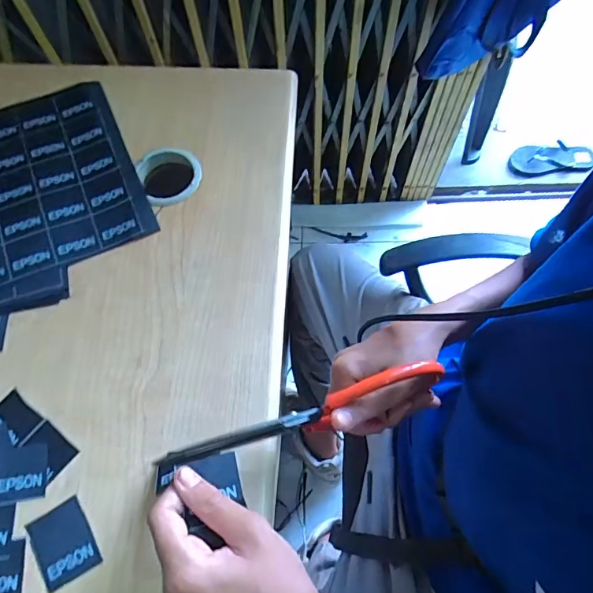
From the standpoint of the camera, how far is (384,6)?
748 millimetres

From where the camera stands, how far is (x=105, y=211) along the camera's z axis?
421 millimetres

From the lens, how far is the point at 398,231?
4.089 ft

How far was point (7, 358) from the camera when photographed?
371mm

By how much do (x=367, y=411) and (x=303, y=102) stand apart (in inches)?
32.49

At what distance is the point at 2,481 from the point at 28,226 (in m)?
0.22

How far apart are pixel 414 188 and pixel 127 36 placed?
0.78 metres

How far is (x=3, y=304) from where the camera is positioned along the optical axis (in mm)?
388

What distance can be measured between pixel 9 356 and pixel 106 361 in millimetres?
82

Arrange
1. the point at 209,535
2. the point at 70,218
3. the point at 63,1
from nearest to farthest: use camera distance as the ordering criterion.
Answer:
the point at 209,535 < the point at 70,218 < the point at 63,1

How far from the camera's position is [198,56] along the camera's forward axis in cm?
89.0

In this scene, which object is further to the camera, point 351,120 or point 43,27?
point 351,120

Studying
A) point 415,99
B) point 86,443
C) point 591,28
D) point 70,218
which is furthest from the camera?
point 591,28

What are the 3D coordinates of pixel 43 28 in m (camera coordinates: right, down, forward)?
(-0.468, -0.497, 0.838)

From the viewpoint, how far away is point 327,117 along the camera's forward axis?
1.00m

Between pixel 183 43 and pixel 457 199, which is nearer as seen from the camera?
pixel 183 43

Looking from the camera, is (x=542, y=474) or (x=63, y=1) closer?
(x=542, y=474)

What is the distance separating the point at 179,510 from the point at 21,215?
32.1 centimetres

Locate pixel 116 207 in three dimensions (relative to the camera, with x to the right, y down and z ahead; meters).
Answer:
(-0.169, -0.084, 0.421)

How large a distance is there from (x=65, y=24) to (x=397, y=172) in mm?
807

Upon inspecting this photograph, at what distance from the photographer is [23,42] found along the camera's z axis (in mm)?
849

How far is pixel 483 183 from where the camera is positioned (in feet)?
4.52

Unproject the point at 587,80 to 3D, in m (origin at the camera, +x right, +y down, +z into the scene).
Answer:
(1.050, -0.778, 1.574)
